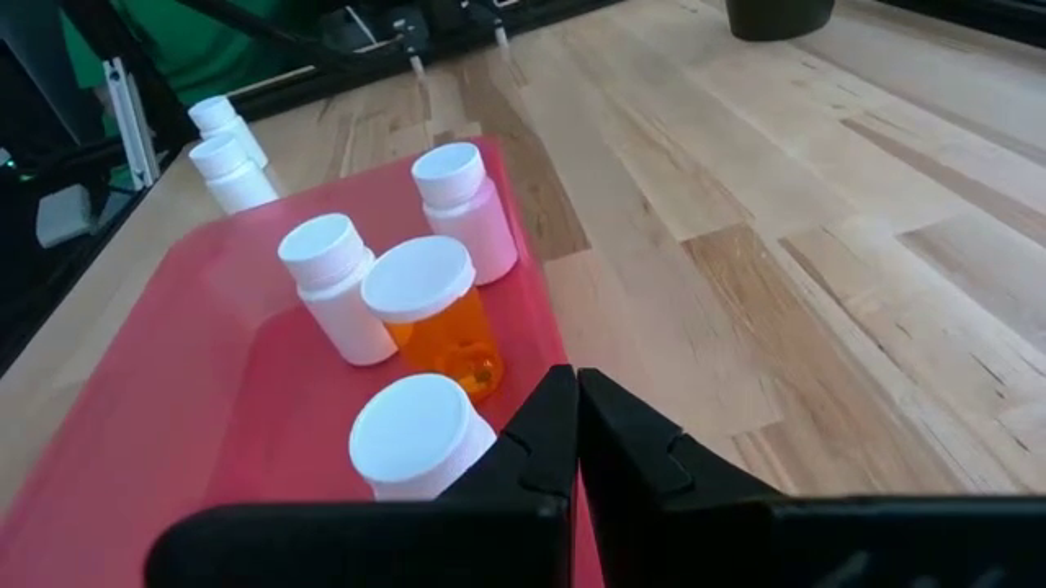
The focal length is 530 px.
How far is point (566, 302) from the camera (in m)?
0.277
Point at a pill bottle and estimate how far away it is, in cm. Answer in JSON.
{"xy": [419, 283], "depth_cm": 20.6}
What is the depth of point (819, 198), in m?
0.289
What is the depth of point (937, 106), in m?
0.324
